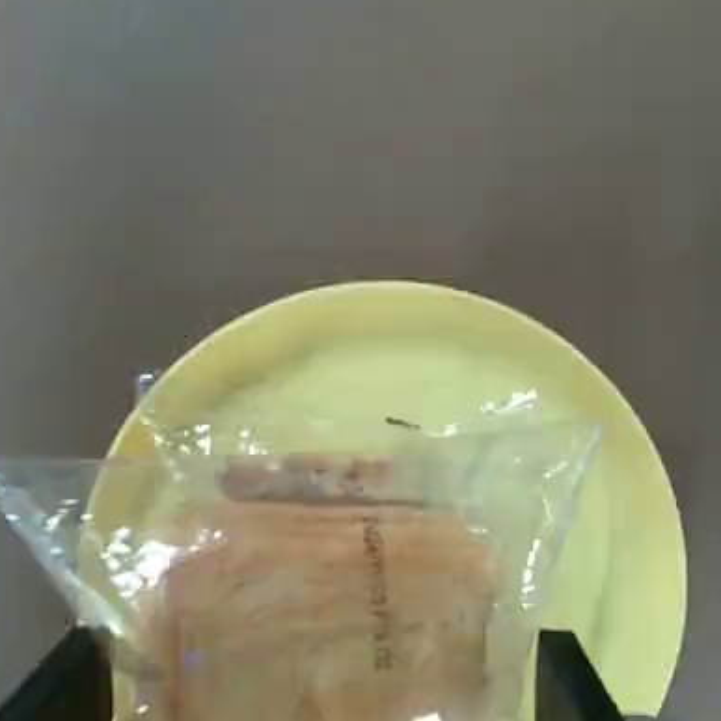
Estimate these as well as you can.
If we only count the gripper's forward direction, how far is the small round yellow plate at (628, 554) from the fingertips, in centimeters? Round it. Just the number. 8
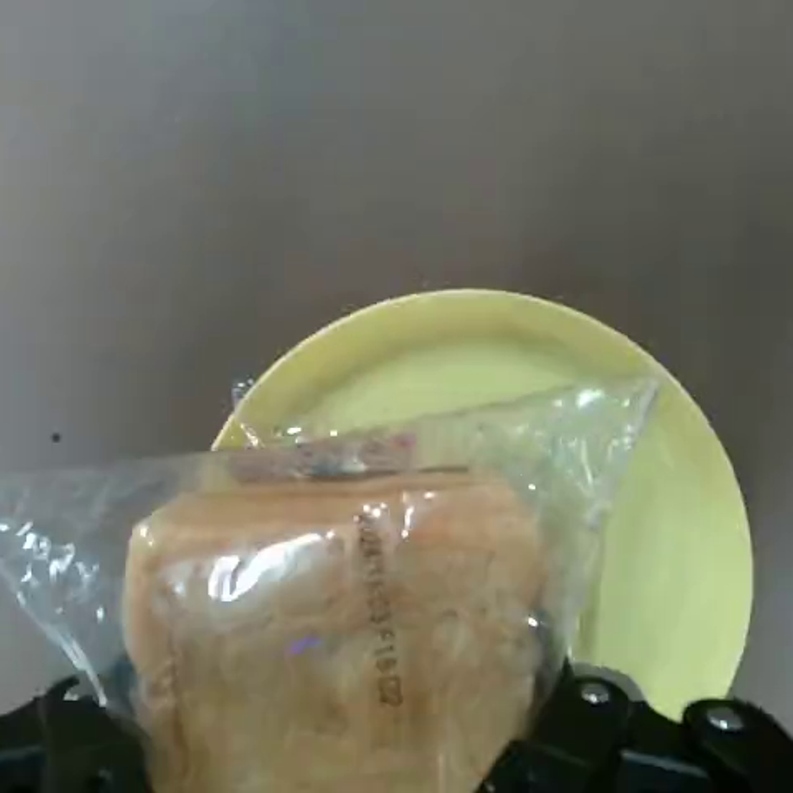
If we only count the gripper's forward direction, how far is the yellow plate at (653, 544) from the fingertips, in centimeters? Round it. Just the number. 7
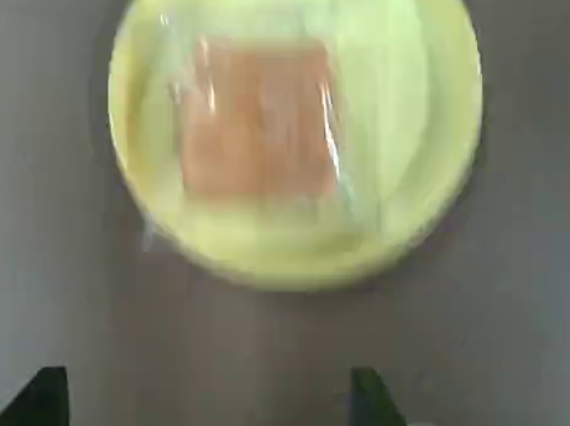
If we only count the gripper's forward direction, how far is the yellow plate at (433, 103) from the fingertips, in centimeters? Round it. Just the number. 10
